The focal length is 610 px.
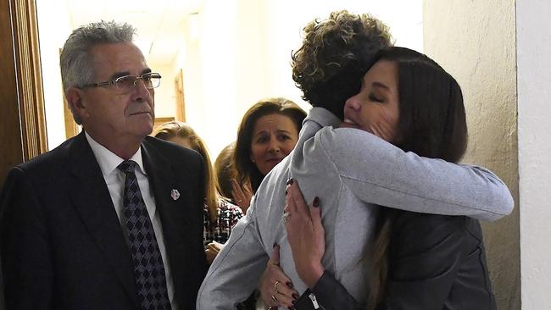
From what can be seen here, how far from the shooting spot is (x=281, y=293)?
1.21 metres

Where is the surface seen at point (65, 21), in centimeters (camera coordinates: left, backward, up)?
(203, -591, 129)

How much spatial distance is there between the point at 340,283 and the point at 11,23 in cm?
119

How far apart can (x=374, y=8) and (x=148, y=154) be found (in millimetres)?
1552

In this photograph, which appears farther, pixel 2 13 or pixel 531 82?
pixel 2 13

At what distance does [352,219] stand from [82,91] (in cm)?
85

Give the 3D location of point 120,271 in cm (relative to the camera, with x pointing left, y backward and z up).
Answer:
(37, -147, -28)

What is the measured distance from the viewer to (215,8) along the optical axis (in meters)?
5.62

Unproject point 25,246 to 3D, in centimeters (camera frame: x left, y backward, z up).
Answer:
(57, -140, -21)

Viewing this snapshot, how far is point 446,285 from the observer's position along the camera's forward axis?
1.04 m

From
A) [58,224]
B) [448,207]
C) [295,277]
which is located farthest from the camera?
[58,224]

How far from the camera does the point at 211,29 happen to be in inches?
235

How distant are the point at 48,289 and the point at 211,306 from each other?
0.39 metres

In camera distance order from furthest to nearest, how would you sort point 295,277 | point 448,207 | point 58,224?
point 58,224 > point 295,277 > point 448,207

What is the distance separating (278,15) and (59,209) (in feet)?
10.0

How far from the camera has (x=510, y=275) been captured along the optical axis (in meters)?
1.32

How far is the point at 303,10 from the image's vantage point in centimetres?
375

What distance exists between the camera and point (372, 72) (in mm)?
1144

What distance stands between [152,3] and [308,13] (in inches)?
132

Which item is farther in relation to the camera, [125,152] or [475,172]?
[125,152]

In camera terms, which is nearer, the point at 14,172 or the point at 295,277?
the point at 295,277

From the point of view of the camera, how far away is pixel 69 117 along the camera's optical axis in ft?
16.6

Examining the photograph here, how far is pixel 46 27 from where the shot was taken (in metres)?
3.61
